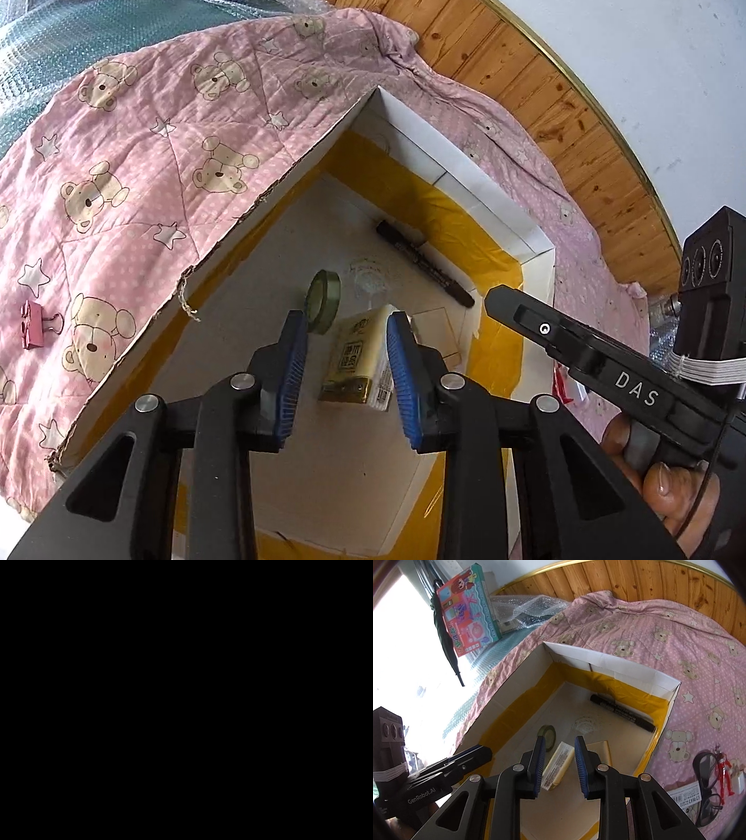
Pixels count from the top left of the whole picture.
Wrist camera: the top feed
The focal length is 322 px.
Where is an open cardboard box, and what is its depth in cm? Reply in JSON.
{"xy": [477, 190], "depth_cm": 26.1}
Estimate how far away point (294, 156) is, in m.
0.327
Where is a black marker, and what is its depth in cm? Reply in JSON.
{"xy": [425, 262], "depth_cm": 32.8}
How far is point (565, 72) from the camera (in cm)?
43.6
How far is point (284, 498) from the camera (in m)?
0.172
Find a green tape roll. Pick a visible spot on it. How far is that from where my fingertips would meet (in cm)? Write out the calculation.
Where the fingertips would meet: at (344, 320), depth ≈ 13.1 cm
Green tape roll: at (324, 301), depth ≈ 22.9 cm
Ahead = object depth - fingertip depth = 22.9 - 13.1 = 9.8 cm
Right of the fingertips ≈ -1.6 cm
Down from the fingertips ≈ 1.2 cm
Total distance = sqrt(ahead^2 + right^2 + down^2) = sqrt(9.8^2 + (-1.6)^2 + 1.2^2) = 10.0 cm
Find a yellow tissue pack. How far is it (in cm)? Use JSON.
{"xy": [359, 358], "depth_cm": 20.7}
